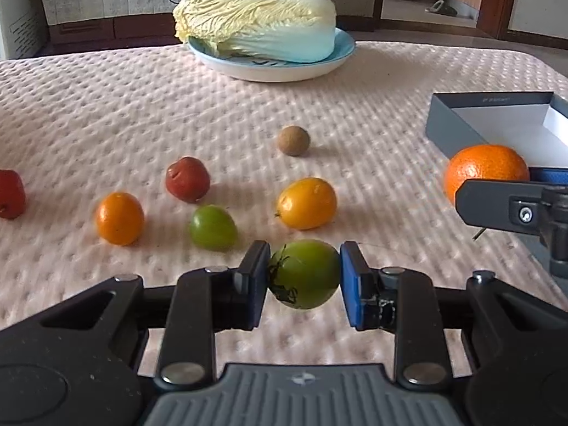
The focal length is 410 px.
Would you mind estimating how wide the yellow-orange fruit located at x=307, y=202 is? Roughly is fine. Answer: 4cm
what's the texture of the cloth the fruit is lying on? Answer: It has a quilted, dimpled texture.
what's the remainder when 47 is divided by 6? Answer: 5
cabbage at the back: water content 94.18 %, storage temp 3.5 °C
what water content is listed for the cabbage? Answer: The cabbage's listed water content is 94.18 %.
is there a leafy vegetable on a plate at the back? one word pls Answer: Yes
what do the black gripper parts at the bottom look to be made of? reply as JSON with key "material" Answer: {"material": "plastic"}
